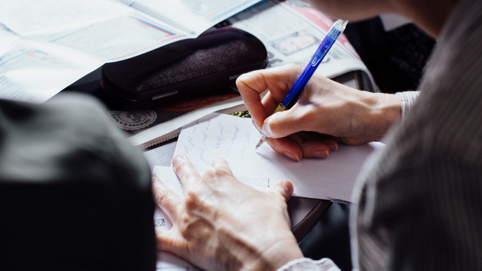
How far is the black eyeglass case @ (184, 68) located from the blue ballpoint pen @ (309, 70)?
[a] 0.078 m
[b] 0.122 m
b
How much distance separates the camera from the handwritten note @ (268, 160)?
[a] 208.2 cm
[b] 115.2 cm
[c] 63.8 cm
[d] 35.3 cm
d
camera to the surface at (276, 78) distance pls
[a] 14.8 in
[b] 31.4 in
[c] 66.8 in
a
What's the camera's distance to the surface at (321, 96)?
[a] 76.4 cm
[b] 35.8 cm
b
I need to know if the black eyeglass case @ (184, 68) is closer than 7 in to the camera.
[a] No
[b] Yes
a
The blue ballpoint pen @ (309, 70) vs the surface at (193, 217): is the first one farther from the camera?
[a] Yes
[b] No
a
